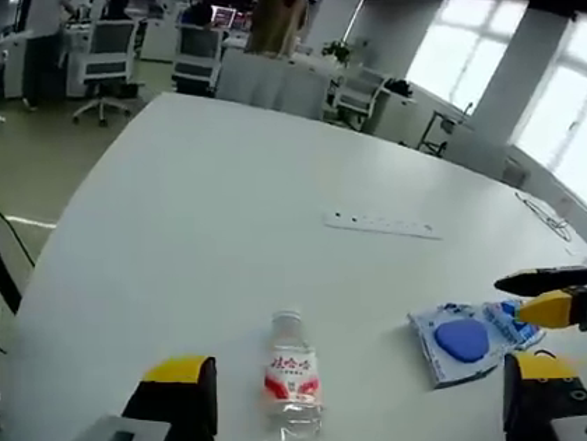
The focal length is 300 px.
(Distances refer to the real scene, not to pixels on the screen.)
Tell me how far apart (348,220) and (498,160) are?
64.38 inches

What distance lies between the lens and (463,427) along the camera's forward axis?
0.796 feet

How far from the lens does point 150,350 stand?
0.254 meters

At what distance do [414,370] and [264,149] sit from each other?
1.891 feet

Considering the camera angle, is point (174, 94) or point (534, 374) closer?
point (534, 374)

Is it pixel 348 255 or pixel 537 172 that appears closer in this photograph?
pixel 348 255

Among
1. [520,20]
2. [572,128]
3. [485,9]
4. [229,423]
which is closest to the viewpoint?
[229,423]

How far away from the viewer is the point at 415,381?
0.295m

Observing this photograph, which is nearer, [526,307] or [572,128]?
[526,307]

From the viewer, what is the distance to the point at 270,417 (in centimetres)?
19.7

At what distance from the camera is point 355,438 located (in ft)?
0.745

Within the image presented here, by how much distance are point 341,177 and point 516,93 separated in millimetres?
2822

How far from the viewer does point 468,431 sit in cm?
23.7

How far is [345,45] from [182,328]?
388.2cm

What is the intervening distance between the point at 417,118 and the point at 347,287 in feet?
11.776

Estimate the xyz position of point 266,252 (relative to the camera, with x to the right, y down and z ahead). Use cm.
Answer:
(-4.0, 4.5, 41.9)

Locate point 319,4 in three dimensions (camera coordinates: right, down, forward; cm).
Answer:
(23.9, -415.3, 459.1)

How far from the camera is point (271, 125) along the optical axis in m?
0.854

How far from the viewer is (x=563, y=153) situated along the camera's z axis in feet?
5.657

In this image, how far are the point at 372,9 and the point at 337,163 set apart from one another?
6.476 m

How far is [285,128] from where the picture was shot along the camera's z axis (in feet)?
2.864

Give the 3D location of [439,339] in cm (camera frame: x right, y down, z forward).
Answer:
(19.4, 16.6, 34.5)

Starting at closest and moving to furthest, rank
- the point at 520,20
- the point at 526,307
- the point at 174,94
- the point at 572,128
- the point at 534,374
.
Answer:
the point at 534,374
the point at 526,307
the point at 174,94
the point at 572,128
the point at 520,20
